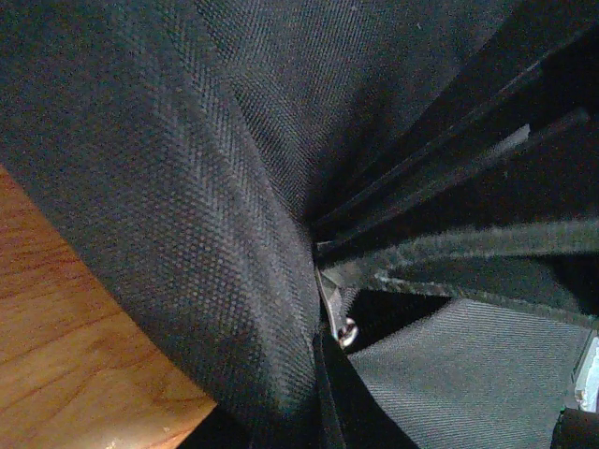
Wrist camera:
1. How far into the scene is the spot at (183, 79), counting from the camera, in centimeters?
7.0
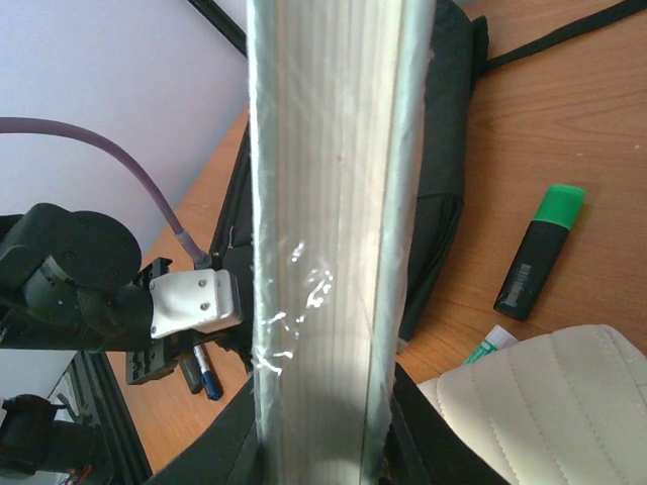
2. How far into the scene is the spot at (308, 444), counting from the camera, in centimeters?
6.7
